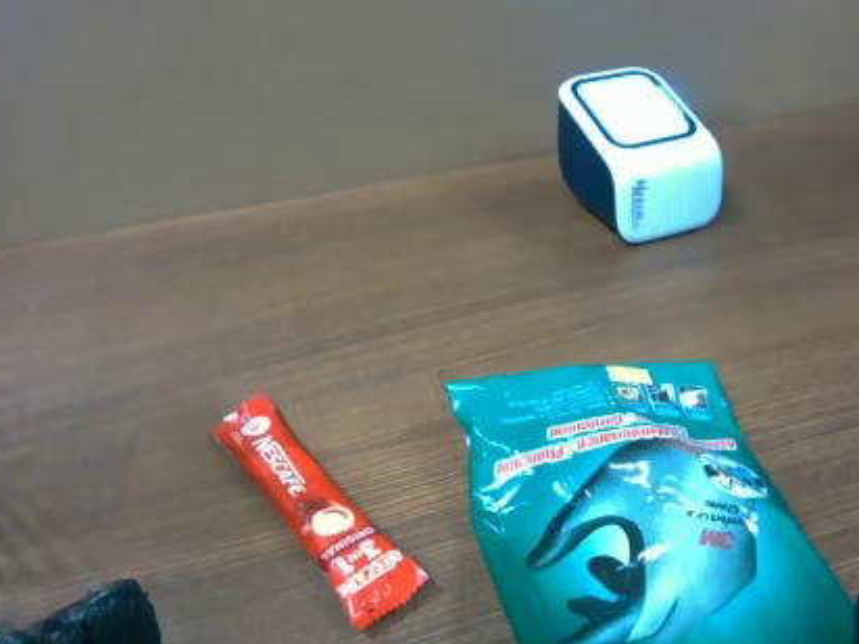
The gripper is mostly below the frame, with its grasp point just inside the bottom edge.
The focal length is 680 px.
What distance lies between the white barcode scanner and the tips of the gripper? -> 428 mm
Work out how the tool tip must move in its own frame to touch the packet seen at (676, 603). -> right by 61 mm, down by 107 mm, forward by 111 mm
